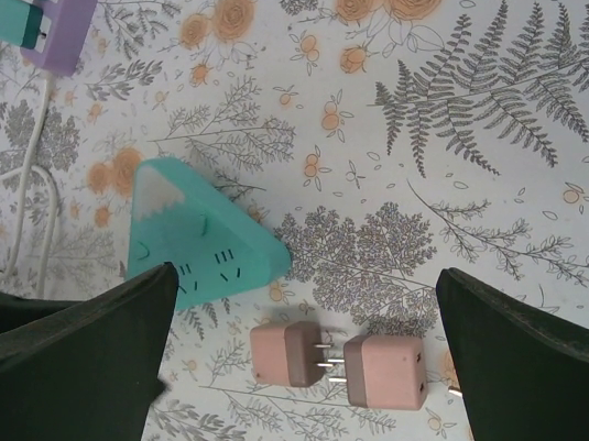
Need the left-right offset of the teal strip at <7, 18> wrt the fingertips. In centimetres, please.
Left: 28.0 cm.
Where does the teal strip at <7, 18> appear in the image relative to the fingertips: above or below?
Above.
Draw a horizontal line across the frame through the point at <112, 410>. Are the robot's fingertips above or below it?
Above.
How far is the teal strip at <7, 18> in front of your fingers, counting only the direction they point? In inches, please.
12.4 in.
